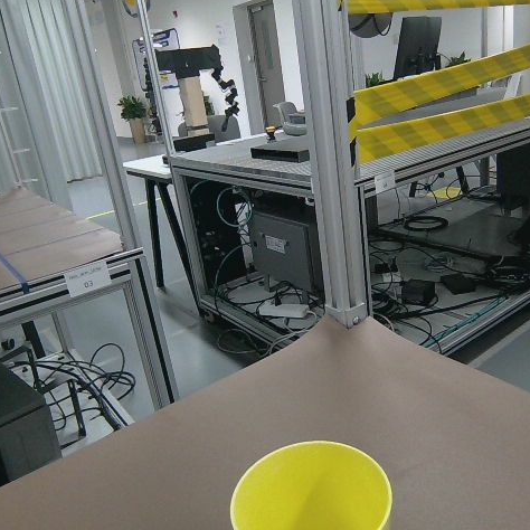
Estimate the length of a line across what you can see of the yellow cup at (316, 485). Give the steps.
Actual size: about 7.7 cm
Edges: (237, 485), (389, 485)
Size in the image = 389 - 237 = 152 px
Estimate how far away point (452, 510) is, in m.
0.34
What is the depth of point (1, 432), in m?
1.35
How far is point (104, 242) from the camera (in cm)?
112.6
